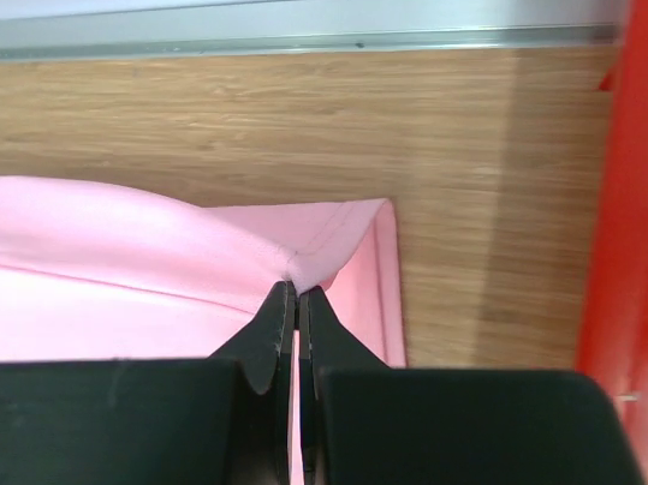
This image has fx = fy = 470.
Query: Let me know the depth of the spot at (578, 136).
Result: about 203 mm
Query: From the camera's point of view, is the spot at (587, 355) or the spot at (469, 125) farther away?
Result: the spot at (469, 125)
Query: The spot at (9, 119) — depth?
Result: about 308 mm
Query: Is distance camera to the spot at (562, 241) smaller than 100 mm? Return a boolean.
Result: false
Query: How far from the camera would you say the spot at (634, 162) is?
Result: about 130 mm
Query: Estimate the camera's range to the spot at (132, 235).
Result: about 196 mm
